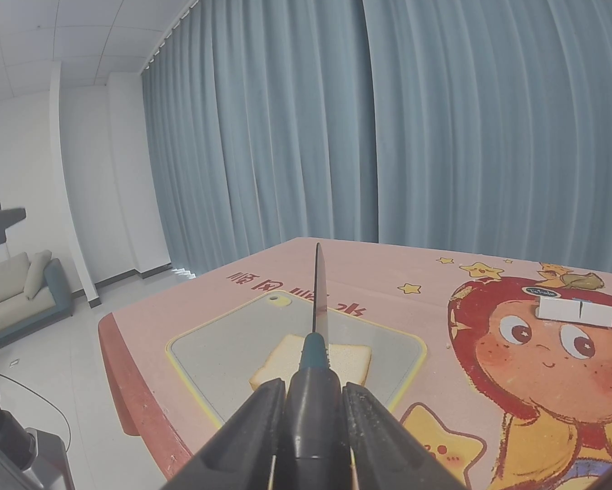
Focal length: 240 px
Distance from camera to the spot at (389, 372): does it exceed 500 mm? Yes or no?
No.
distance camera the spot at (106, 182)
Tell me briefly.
2610 mm, roughly.
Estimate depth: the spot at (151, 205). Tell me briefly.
Approximately 2912 mm.
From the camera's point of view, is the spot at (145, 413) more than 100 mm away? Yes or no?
Yes.
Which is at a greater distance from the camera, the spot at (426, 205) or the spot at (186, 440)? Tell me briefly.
It would be the spot at (426, 205).
